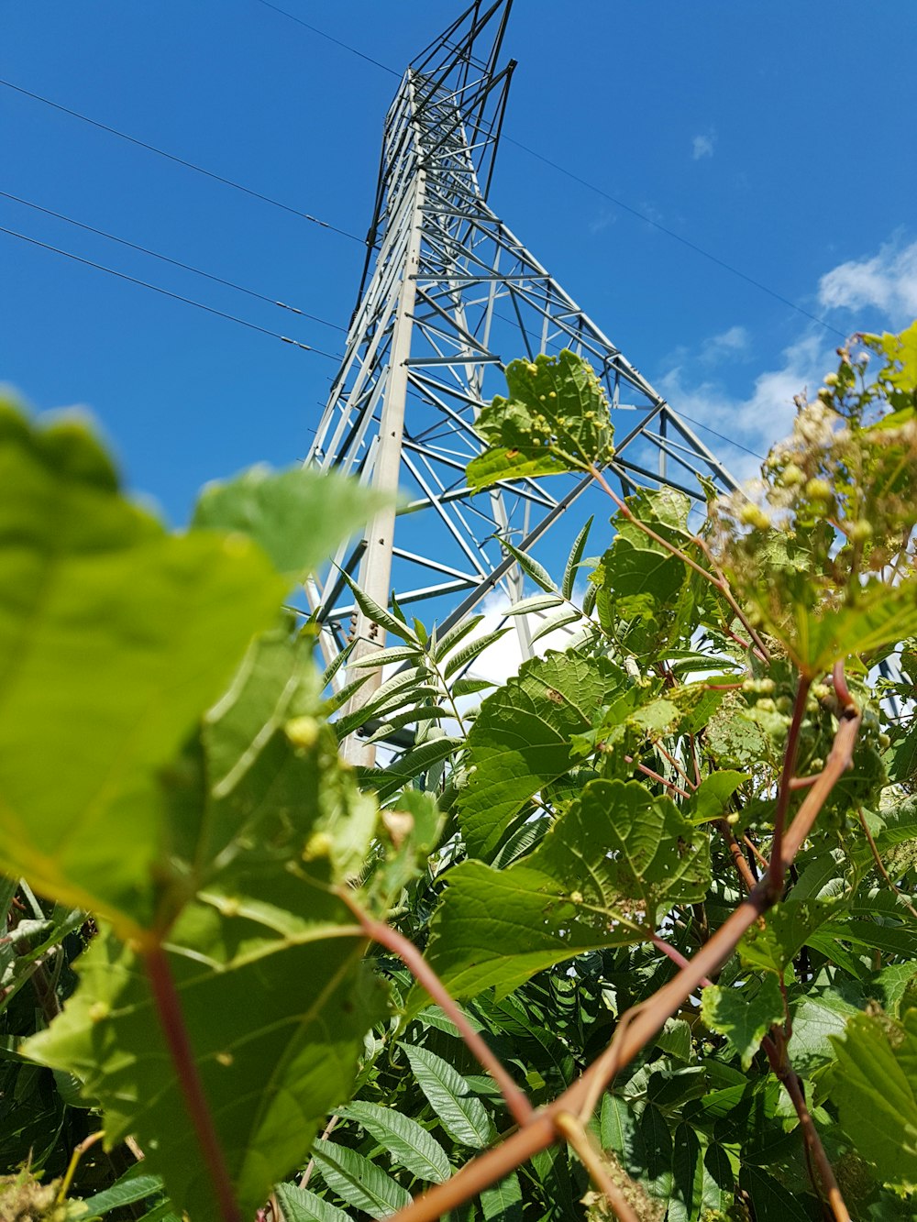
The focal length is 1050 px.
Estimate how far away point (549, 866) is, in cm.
27.5
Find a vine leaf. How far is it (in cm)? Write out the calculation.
Pixel: (570, 891)
Edges: (431, 964), (690, 825)
Apparent size = sqrt((690 - 431)^2 + (964 - 825)^2) = 294 px
Actual size: about 7.9 cm
Distance = focal length * actual size / apparent size = 1050 * 7.9 / 294 = 28.2 cm
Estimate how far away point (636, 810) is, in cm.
28.0
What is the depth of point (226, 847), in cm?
18.3
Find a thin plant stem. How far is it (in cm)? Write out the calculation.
Pixel: (446, 1005)
Edges: (343, 887), (531, 1117)
Apparent size = sqrt((531 - 343)^2 + (1117 - 887)^2) = 297 px
Actual size: about 5.4 cm
Distance = focal length * actual size / apparent size = 1050 * 5.4 / 297 = 19.1 cm
